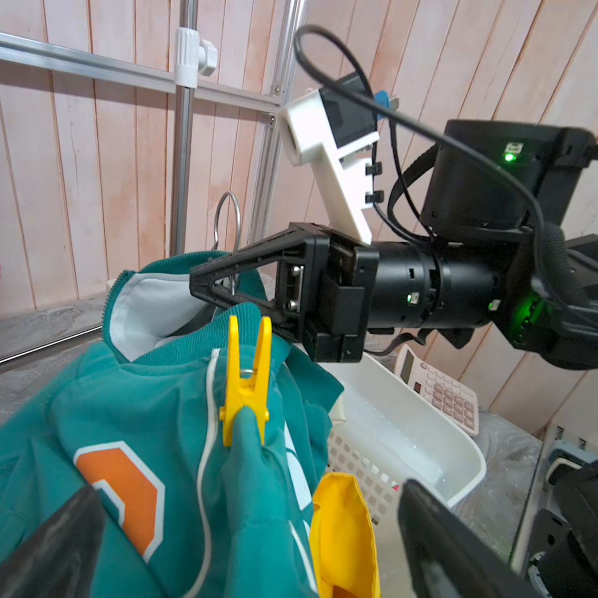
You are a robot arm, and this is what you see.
> Are the gripper fingertips closer than 14 cm to the teal jacket at (121, 428)? Answer yes or no.
Yes.
> Along the direction of approach, how far does the yellow clothespin at (247, 393) lie ahead of the tips?
4.8 cm more.
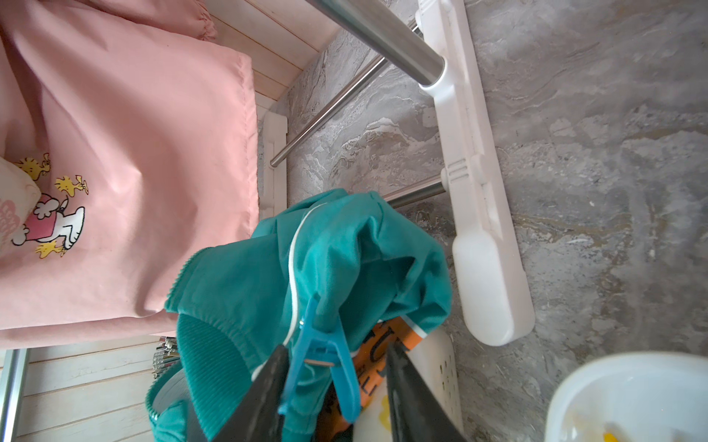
> Along the direction of approach, how far does the teal jacket at (229, 287) lie ahead of the tips?
5.7 cm more.
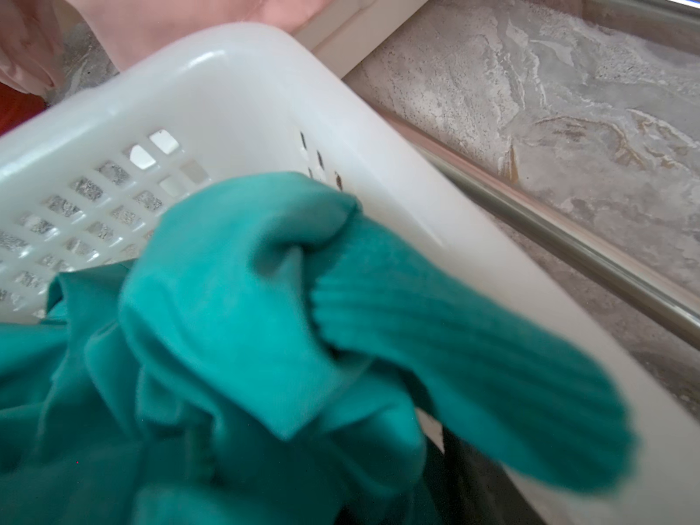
> Along the direction of approach, how far does the white basket at (230, 106) lie ahead of the tips?
6.2 cm more.
